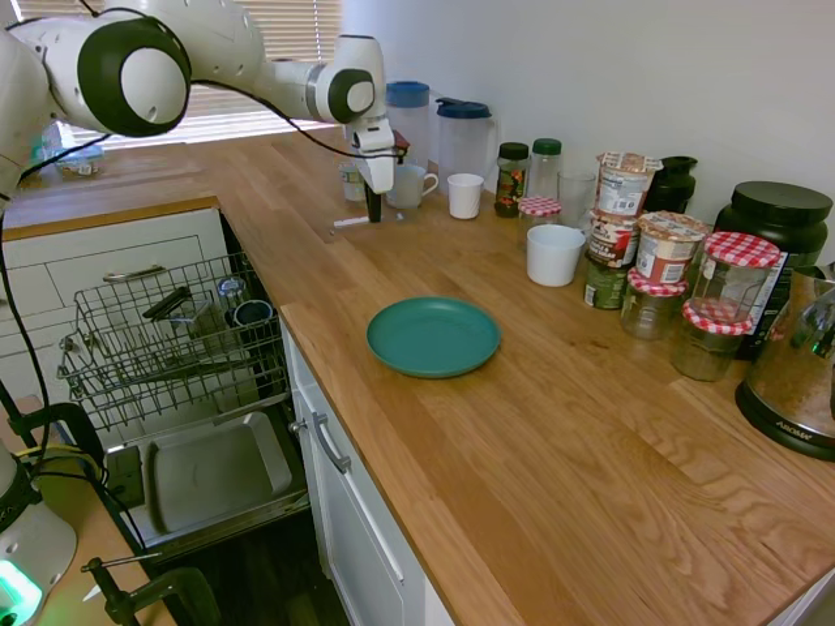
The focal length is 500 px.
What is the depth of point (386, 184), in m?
0.927
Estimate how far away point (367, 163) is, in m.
0.901
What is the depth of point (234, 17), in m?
0.596
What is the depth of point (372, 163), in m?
0.902
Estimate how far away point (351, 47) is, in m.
0.831
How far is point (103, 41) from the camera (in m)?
0.450
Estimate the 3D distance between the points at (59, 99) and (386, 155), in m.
0.516
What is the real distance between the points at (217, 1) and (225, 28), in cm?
2.7
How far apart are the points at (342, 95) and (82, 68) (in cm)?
41.6
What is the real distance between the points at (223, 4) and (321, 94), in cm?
23.0
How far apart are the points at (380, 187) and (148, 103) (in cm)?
48.4
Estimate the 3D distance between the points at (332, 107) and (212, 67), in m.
0.237
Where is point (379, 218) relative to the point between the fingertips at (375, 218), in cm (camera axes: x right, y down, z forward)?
0.9, 0.2, -0.9
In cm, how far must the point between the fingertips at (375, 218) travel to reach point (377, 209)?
3.1
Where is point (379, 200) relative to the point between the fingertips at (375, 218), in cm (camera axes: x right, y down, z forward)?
1.1, -3.0, -4.1
